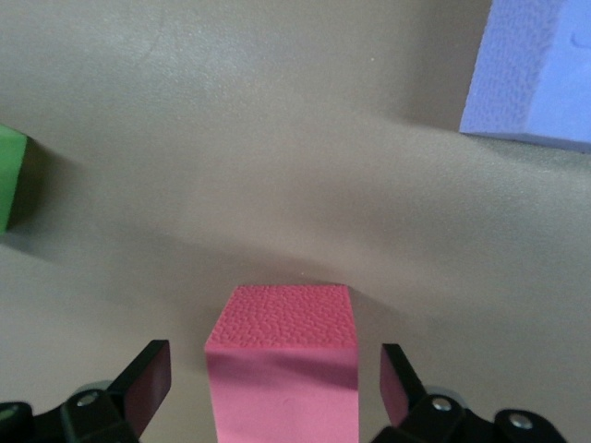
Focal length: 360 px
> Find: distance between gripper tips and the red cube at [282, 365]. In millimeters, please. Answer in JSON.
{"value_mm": 26}
